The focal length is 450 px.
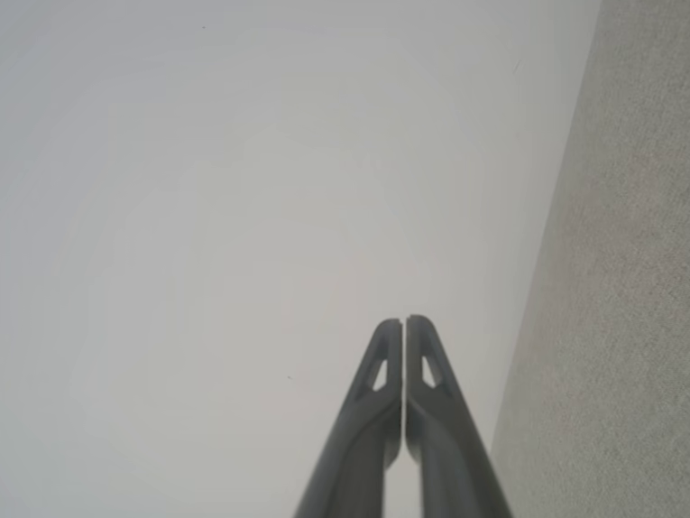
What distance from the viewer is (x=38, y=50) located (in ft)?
1.50

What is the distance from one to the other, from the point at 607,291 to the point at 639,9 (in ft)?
0.54

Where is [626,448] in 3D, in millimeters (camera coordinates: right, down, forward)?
(154, 104, 226)

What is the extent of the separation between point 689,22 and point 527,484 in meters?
0.39

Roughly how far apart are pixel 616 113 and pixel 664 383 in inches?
6.36

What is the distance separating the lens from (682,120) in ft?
0.62

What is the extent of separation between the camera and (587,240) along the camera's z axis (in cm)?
28.5

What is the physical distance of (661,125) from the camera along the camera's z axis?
0.669ft

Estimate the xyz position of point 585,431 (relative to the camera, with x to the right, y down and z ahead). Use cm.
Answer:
(15.8, 11.4, 27.4)

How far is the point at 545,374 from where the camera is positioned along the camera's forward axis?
14.16 inches

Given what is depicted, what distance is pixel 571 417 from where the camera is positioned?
29.8 cm

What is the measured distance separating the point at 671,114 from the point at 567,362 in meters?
0.19

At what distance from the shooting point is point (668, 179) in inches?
7.69

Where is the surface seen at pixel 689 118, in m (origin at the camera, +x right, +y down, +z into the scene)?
(0.157, -0.064, 0.182)

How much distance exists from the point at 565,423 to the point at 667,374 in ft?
0.44

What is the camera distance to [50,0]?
43.9 centimetres

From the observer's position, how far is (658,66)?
0.21 m

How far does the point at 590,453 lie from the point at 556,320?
0.10 meters
